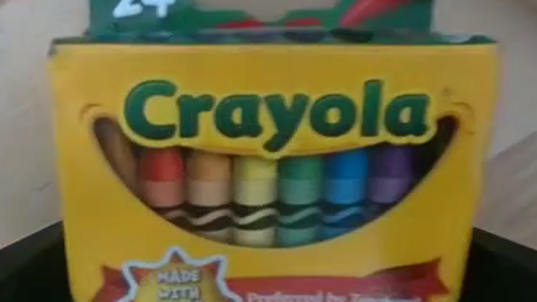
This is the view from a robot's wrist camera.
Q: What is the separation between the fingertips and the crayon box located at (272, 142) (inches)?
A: Around 1.7 inches.
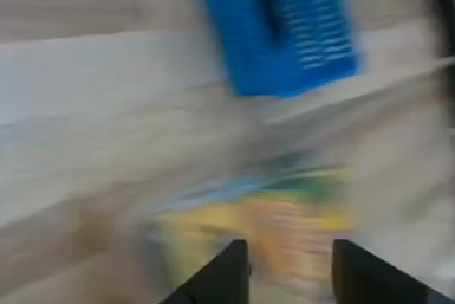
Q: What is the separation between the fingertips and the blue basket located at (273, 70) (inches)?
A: Around 7.4 inches.
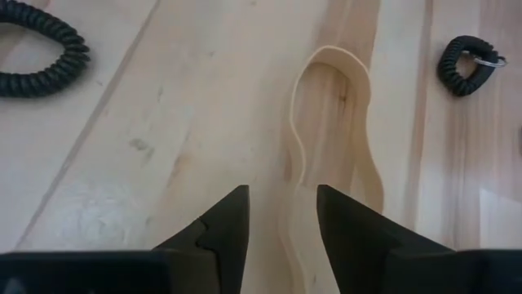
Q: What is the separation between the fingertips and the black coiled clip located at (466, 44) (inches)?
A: Around 7.4 inches.
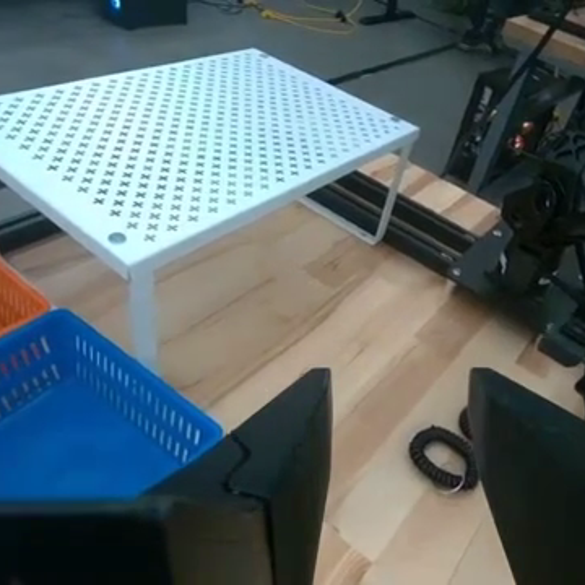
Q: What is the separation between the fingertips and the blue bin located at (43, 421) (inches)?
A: Around 13.3 inches.
